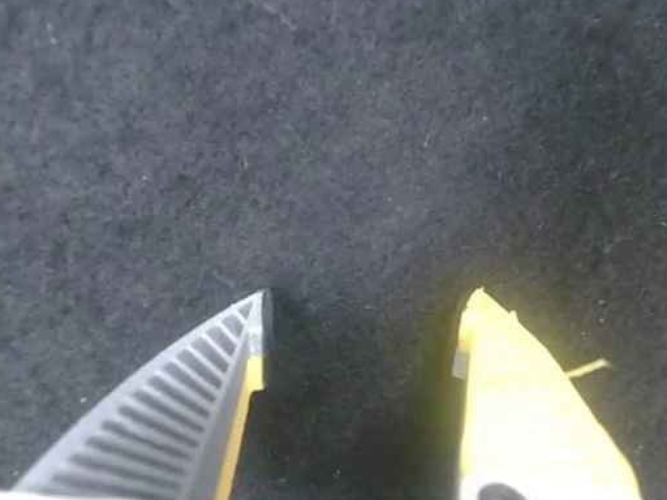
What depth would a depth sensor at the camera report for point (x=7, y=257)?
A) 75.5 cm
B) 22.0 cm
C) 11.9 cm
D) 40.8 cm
C)
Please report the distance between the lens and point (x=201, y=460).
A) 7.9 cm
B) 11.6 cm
A)
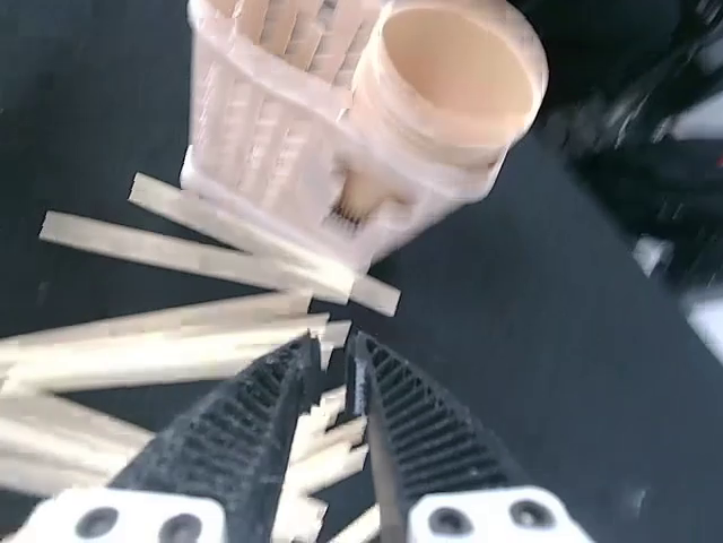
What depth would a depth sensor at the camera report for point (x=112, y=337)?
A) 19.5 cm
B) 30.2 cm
B)
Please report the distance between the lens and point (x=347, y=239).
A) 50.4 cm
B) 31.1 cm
B)
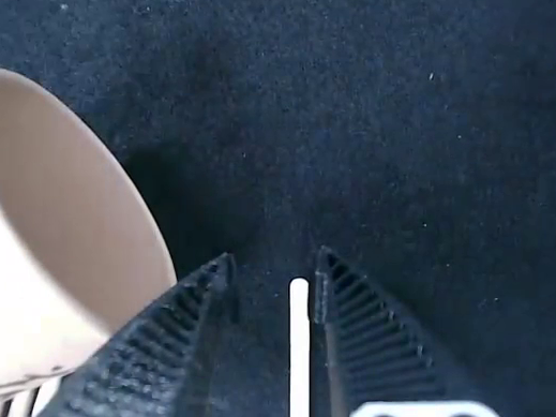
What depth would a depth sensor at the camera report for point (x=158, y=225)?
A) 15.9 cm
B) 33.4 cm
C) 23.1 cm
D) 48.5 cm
A)
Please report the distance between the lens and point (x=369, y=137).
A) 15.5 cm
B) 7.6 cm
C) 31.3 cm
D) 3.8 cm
A)
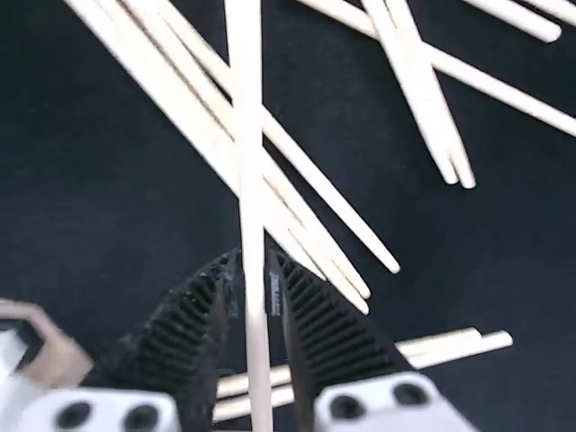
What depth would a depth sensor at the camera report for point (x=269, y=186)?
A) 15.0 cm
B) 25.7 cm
A)
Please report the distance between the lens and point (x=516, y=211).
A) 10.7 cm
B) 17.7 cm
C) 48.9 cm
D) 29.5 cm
B)
